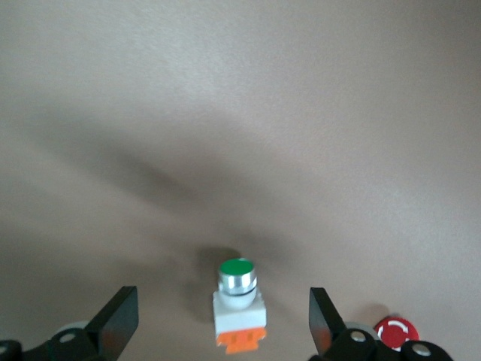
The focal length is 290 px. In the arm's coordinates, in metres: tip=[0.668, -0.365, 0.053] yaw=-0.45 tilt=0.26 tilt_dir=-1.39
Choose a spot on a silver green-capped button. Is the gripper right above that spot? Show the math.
Silver green-capped button: at (240, 304)
Where the gripper would land: (216, 244)
Offset right in the image ≈ 0.012 m
Offset up in the image ≈ -0.035 m
Image right, in the arm's axes = (cos(yaw), sin(yaw)) = (cos(-0.45), sin(-0.45)) = (0.900, -0.435)
Image up, in the arm's axes = (-sin(yaw), cos(yaw)) = (0.435, 0.900)
Move = offset right × image right + offset up × image up = 0.012 × (0.900, -0.435) + (-0.035) × (0.435, 0.900) = (-0.004, -0.037) m
New position = tip + move = (0.668, -0.365) + (-0.004, -0.037) = (0.664, -0.402) m
Distance to move = √((-0.004)² + (-0.037)²) = 0.037 m
Lined up (within 0.02 m)? 0.037 ≥ 0.02, so no
